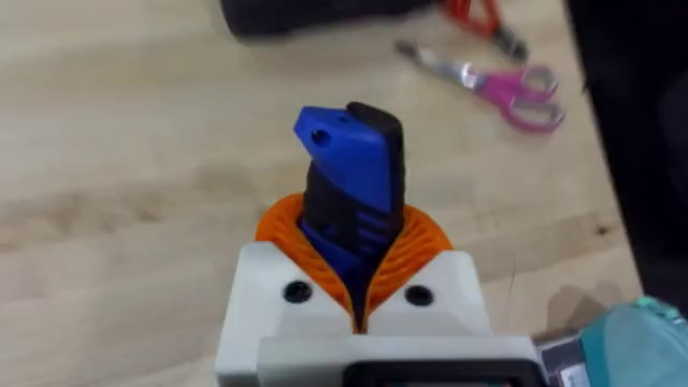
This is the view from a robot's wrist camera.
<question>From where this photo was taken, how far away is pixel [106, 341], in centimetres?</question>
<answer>36.0 centimetres</answer>
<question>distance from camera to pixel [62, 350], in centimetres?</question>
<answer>35.3 centimetres</answer>
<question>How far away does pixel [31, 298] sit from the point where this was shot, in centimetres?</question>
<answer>35.4 centimetres</answer>
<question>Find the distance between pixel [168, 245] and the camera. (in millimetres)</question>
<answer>377 millimetres</answer>
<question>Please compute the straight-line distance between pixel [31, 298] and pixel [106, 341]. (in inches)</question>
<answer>3.0 inches</answer>
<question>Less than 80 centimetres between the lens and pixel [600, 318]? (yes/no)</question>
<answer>yes</answer>
